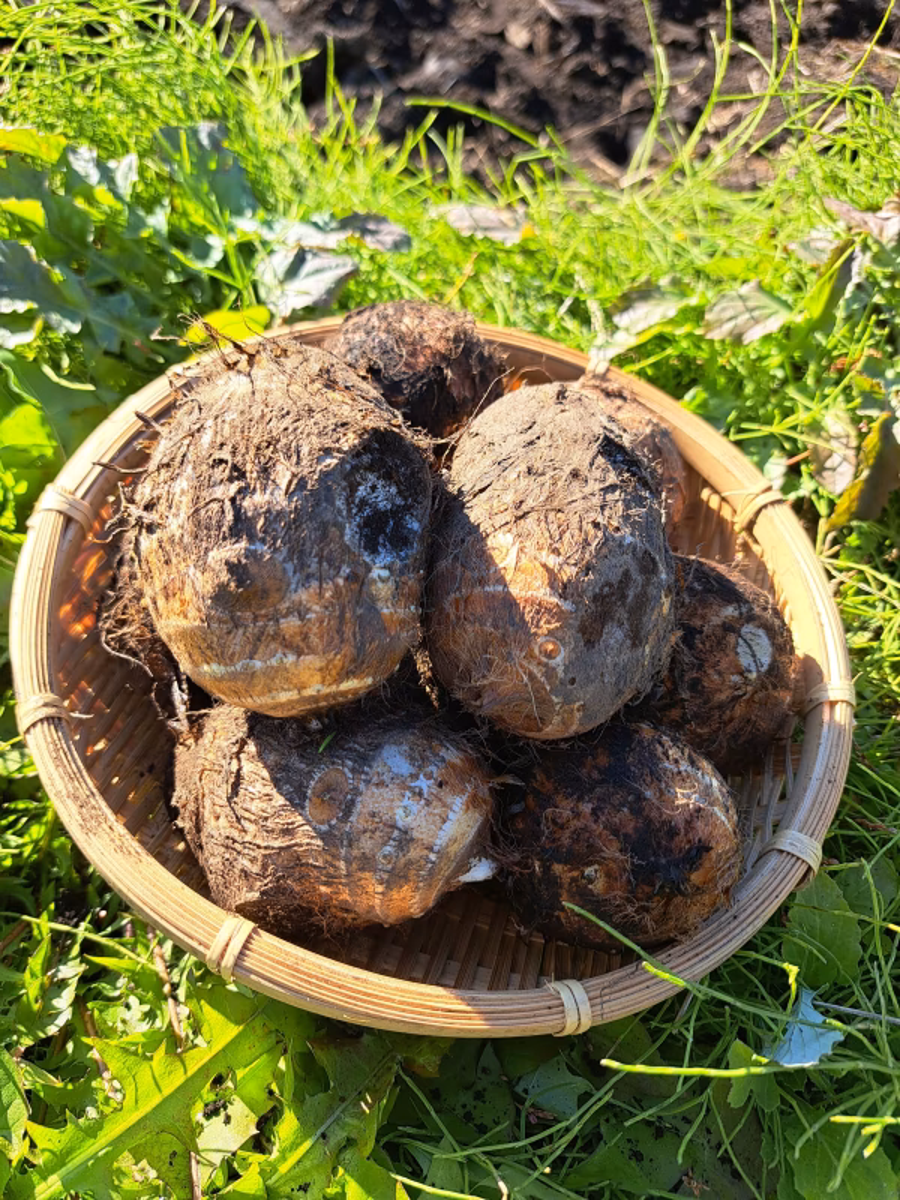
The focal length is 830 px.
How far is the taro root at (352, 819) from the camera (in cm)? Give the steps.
Opposite edges: (171, 804), (493, 804)
Actual span ≈ 10.2 cm
Apparent span = 493 − 171 = 322 px
Distance = focal length × actual span / apparent span = 830 × 10.2 / 322 = 26.3 cm
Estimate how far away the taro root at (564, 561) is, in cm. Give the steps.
Opposite edges: (548, 382), (548, 740)
Actual span ≈ 12.3 cm
Apparent span = 740 − 382 = 358 px
Distance = focal length × actual span / apparent span = 830 × 12.3 / 358 = 28.5 cm
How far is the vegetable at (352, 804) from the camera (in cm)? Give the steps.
Opposite edges: (175, 817), (492, 817)
Actual span ≈ 10.1 cm
Apparent span = 492 − 175 = 317 px
Distance = focal length × actual span / apparent span = 830 × 10.1 / 317 = 26.4 cm
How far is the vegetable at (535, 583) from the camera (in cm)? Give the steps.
Opposite edges: (553, 382), (553, 739)
Actual span ≈ 12.3 cm
Apparent span = 739 − 382 = 357 px
Distance = focal length × actual span / apparent span = 830 × 12.3 / 357 = 28.6 cm
